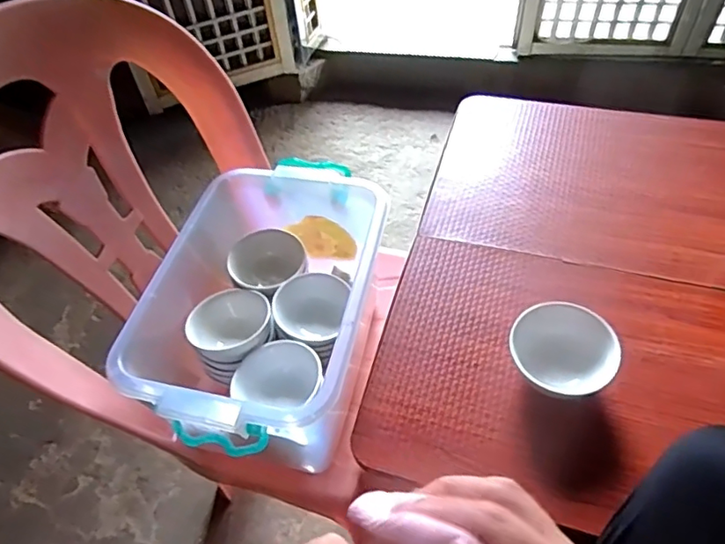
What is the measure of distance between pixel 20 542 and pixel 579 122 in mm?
1156

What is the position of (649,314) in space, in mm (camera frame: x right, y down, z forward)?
(303, 45, 595)

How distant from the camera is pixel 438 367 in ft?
1.91

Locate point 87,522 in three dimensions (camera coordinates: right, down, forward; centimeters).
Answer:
(-49.8, 45.3, 101.0)

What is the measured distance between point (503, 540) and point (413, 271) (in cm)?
43.5

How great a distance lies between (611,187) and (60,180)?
2.125 feet

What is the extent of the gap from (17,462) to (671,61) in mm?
1781

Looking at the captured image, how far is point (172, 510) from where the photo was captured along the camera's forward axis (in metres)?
1.03

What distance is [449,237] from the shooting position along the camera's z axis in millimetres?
683

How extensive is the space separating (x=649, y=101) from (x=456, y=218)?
115.5 cm

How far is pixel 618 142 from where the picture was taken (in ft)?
2.56

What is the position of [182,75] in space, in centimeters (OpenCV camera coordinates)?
(-21.2, -23.2, 65.8)

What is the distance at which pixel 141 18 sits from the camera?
60.5 cm

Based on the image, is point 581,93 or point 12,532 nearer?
point 12,532

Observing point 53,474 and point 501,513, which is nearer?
point 501,513

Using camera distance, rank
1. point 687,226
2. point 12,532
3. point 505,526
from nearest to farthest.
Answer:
point 505,526 < point 687,226 < point 12,532

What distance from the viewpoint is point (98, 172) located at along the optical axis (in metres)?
0.63

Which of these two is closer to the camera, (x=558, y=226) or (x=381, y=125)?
(x=558, y=226)

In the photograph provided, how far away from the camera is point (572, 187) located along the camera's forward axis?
0.72m

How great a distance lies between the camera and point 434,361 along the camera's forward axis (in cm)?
58.7

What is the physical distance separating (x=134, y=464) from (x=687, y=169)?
3.467ft

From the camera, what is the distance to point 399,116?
163.8 centimetres

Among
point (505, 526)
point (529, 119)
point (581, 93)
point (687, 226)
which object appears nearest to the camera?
point (505, 526)
